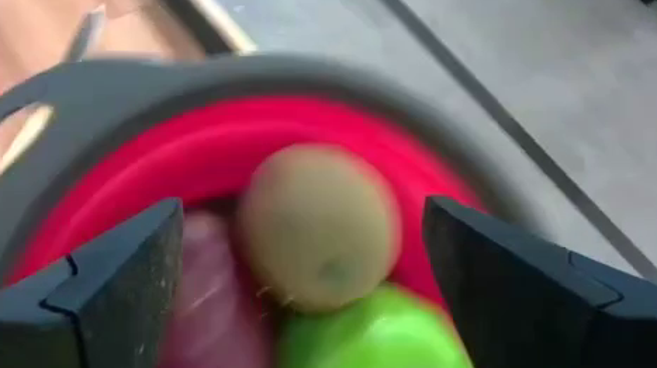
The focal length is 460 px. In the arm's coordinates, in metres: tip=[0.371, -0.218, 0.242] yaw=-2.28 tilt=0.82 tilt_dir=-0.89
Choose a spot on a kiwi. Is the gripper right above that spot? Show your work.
Kiwi: at (318, 226)
Spot straight below the gripper: (281, 252)
Error right in the image ≈ 0.011 m
Error up in the image ≈ 0.007 m
Image right, in the arm's axes = (cos(yaw), sin(yaw)) = (cos(-2.28), sin(-2.28)) = (-0.651, -0.759)
Image up, in the arm's axes = (-sin(yaw), cos(yaw)) = (0.759, -0.651)
Move = error right * image right + error up * image up = 0.011 * (-0.651, -0.759) + 0.007 * (0.759, -0.651) = (-0.002, -0.013) m
New position = tip + move = (0.371, -0.218) + (-0.002, -0.013) = (0.369, -0.231) m
Distance to move = sqrt((-0.002)^2 + (-0.013)^2) = 0.013 m
Lined up (within 0.02 m)? 0.013 < 0.02, so yes
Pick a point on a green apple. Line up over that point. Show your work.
Green apple: at (379, 350)
Spot straight below the gripper: (281, 252)
Error right in the image ≈ 0.034 m
Error up in the image ≈ -0.027 m
Image right, in the arm's axes = (cos(yaw), sin(yaw)) = (cos(-2.28), sin(-2.28)) = (-0.651, -0.759)
Image up, in the arm's axes = (-sin(yaw), cos(yaw)) = (0.759, -0.651)
Move = error right * image right + error up * image up = 0.034 * (-0.651, -0.759) + (-0.027) * (0.759, -0.651) = (-0.043, -0.008) m
New position = tip + move = (0.371, -0.218) + (-0.043, -0.008) = (0.328, -0.226) m
Distance to move = sqrt((-0.043)^2 + (-0.008)^2) = 0.044 m
Lined up before moving (within 0.02 m)? 0.044 >= 0.02, so no
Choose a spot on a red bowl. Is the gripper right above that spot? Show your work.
Red bowl: at (175, 160)
Spot straight below the gripper: (281, 252)
Error right in the image ≈ -0.034 m
Error up in the image ≈ 0.034 m
Image right, in the arm's axes = (cos(yaw), sin(yaw)) = (cos(-2.28), sin(-2.28)) = (-0.651, -0.759)
Image up, in the arm's axes = (-sin(yaw), cos(yaw)) = (0.759, -0.651)
Move = error right * image right + error up * image up = -0.034 * (-0.651, -0.759) + 0.034 * (0.759, -0.651) = (0.048, 0.004) m
New position = tip + move = (0.371, -0.218) + (0.048, 0.004) = (0.419, -0.214) m
Distance to move = sqrt(0.048^2 + 0.004^2) = 0.048 m
Lined up (within 0.02 m)? 0.048 >= 0.02, so no
